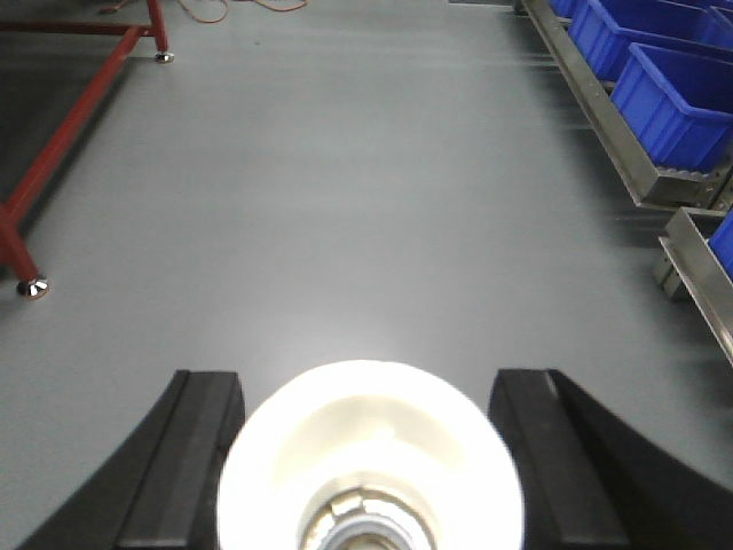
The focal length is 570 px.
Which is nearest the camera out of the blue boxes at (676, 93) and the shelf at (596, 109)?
blue boxes
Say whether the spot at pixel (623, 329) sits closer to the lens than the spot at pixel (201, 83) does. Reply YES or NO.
YES
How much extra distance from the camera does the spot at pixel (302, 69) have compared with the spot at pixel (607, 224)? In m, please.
0.66
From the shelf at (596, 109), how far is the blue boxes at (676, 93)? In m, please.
0.37
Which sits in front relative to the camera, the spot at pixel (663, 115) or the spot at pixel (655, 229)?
spot at pixel (663, 115)
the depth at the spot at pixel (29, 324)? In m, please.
1.44
